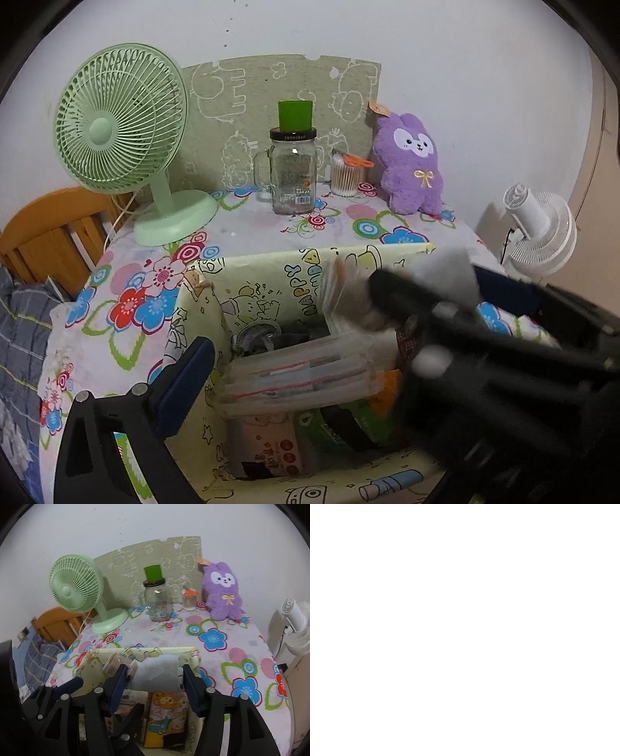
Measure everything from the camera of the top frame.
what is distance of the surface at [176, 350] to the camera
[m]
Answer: 0.110 metres.
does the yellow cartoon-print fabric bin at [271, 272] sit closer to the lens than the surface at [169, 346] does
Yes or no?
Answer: No.
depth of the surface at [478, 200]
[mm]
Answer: 589 millimetres.
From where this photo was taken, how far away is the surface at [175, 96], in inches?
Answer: 7.3 inches.
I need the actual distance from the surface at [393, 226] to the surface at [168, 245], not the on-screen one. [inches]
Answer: 14.5 inches.
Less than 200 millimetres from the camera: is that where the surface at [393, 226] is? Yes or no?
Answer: No.
